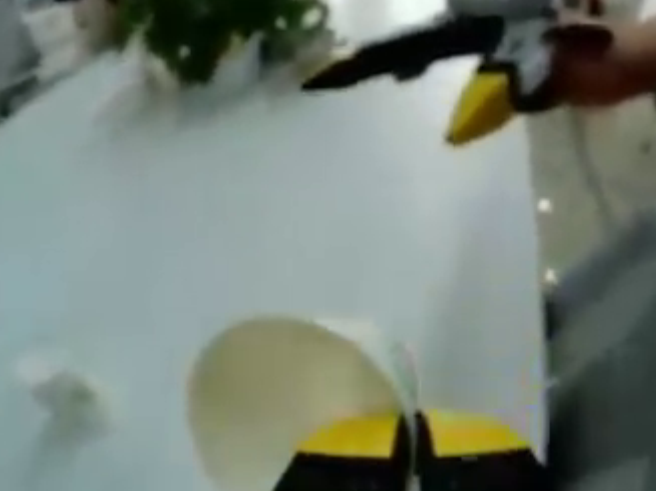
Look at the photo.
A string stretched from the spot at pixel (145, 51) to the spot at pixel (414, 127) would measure 54.2 cm.
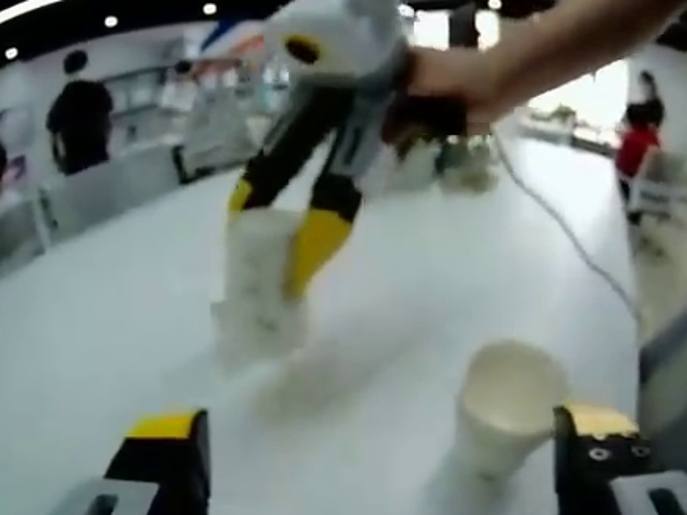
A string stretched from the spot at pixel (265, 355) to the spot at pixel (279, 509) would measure 12.6 cm.
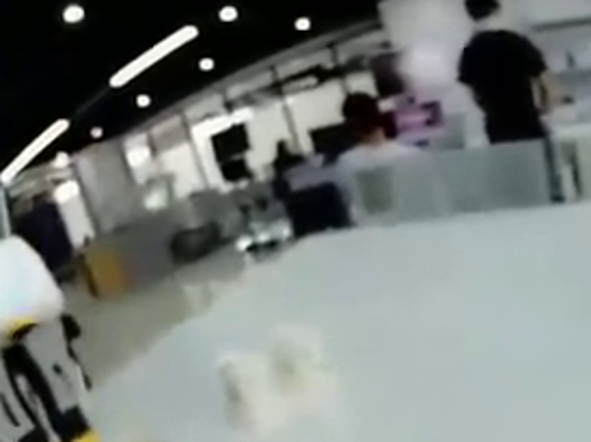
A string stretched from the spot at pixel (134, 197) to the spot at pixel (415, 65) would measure 386.4 cm.
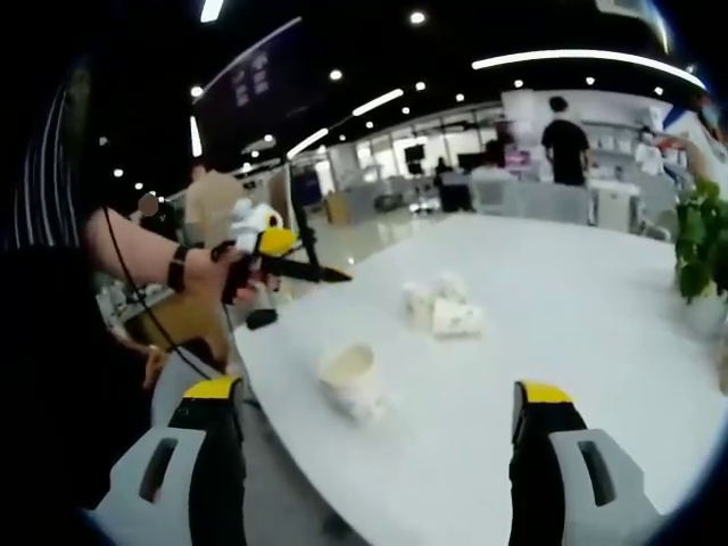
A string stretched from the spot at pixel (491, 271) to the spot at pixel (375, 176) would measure 534.7 cm.
